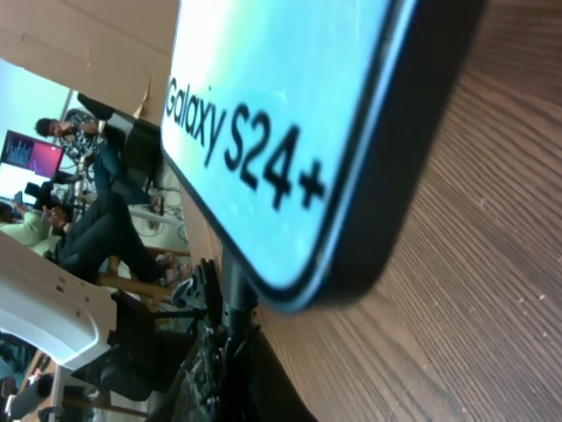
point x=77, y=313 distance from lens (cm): 31.8
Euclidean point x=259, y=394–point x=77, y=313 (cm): 31.7
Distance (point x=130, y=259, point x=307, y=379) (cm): 167.4
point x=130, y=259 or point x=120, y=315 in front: point x=120, y=315
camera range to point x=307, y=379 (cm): 34.3
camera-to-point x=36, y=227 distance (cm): 191.1
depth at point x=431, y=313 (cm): 27.1
